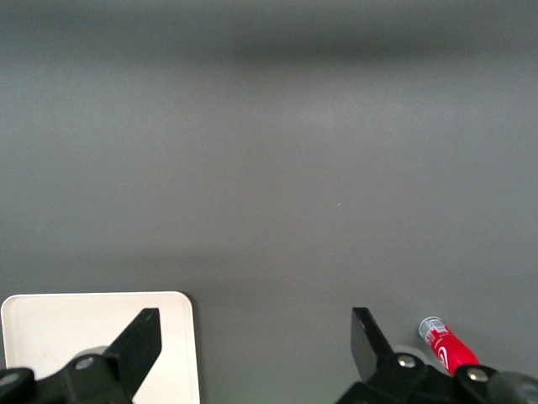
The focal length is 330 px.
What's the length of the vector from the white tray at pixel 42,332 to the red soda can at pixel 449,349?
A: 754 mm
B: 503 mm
A
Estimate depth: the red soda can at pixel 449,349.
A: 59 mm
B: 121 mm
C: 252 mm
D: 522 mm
D
